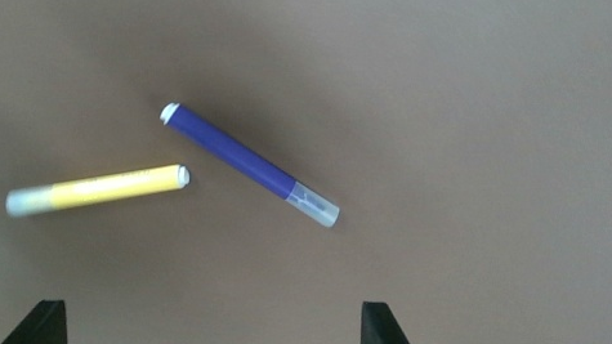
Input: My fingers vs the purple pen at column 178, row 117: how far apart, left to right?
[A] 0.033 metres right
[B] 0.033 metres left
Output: B
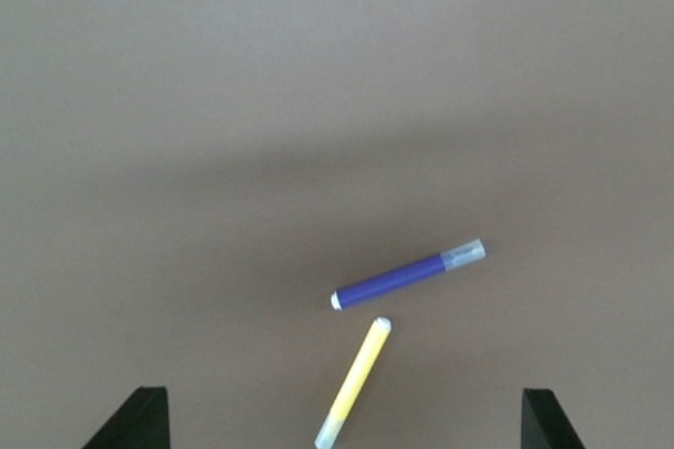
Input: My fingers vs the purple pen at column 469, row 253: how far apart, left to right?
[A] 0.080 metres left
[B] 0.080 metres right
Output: B
